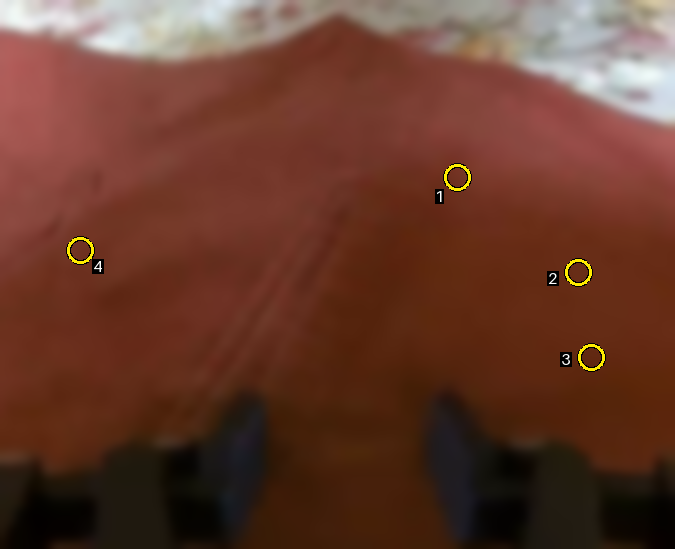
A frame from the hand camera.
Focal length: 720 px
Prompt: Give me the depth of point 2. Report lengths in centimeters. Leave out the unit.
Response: 15.7

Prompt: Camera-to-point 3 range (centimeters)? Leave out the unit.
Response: 14.2

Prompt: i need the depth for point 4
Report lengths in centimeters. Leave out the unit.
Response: 18.1

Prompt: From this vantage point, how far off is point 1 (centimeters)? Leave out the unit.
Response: 18.2

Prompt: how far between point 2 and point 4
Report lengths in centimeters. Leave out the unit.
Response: 12.5

